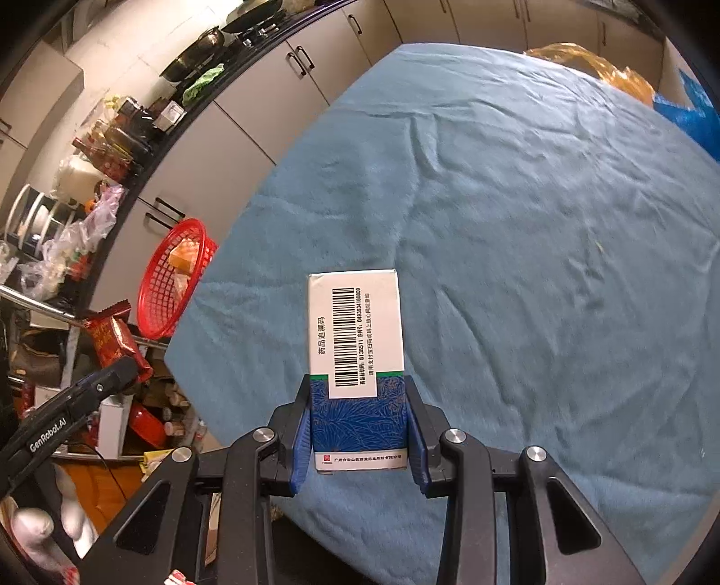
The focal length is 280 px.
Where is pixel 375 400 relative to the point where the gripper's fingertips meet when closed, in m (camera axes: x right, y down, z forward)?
(0.006, -0.005, -0.036)

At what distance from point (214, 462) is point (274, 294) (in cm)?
20.8

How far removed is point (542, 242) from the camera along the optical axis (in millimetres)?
182

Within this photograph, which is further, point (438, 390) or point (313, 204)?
point (313, 204)

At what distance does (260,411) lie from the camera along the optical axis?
23.2 centimetres

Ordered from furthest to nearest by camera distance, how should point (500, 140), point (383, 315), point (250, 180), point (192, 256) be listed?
point (250, 180) > point (192, 256) > point (500, 140) > point (383, 315)

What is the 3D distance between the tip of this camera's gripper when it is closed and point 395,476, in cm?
10.1

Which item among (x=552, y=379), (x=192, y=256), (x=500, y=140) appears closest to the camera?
(x=552, y=379)

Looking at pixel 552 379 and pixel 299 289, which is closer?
pixel 552 379

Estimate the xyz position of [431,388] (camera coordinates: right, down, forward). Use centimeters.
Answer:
(5.4, 5.5, 18.7)

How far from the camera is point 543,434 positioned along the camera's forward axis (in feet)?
0.480

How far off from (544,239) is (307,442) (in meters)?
0.221

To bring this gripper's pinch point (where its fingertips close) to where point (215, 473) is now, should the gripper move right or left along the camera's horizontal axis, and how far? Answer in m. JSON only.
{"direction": "left", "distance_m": 0.042}

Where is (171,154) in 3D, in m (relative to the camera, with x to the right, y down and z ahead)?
(-0.564, -0.479, 0.604)

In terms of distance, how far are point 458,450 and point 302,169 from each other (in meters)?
0.333

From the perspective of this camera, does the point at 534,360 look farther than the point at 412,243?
No

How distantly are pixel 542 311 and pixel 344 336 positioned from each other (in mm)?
159

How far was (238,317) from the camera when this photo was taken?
273mm

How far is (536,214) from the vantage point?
18.9 cm

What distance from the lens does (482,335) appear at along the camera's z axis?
0.184 m

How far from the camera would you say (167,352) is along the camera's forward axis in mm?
313

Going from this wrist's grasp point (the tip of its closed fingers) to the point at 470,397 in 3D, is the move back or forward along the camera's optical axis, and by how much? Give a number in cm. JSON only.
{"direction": "forward", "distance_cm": 4.6}

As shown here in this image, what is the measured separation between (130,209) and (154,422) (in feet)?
3.414

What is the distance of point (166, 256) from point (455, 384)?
51.7 cm

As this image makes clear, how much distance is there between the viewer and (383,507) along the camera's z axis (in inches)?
6.72

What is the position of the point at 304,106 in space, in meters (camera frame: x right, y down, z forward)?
(-0.206, -0.829, 0.884)

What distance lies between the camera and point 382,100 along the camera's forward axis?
0.299m
